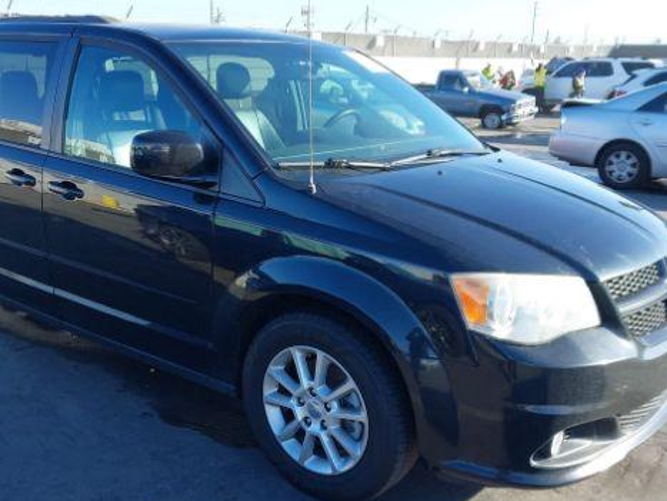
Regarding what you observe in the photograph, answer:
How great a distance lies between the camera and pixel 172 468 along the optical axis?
11.0ft

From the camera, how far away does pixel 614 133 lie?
10.8 m

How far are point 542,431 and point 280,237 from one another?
1.23 m

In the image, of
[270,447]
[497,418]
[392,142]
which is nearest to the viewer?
[497,418]

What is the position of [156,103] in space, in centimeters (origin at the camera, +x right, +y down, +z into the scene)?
(-84, -70, 358)

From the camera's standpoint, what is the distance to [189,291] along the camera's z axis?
3403 millimetres

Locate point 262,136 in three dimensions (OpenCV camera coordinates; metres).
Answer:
(-0.32, -0.51, 3.38)

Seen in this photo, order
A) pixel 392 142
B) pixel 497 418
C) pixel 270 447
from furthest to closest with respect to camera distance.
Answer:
pixel 392 142 → pixel 270 447 → pixel 497 418

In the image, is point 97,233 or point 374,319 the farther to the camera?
point 97,233

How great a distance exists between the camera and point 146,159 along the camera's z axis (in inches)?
125

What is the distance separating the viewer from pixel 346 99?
4.01 meters

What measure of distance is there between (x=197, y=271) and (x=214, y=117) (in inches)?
26.9

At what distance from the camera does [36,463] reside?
11.1ft

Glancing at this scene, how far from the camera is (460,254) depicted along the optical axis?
2740 millimetres

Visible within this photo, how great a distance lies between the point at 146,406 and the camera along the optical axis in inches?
156

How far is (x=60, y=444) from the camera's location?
140 inches

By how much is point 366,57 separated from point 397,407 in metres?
2.61

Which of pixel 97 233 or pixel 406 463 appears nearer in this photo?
pixel 406 463

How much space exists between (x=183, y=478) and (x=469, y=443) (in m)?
1.33

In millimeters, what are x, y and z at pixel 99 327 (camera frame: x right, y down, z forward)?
(-1234, 406, 3907)

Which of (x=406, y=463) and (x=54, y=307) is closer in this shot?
(x=406, y=463)

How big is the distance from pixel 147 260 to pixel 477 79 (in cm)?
1918

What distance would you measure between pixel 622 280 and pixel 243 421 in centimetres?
197
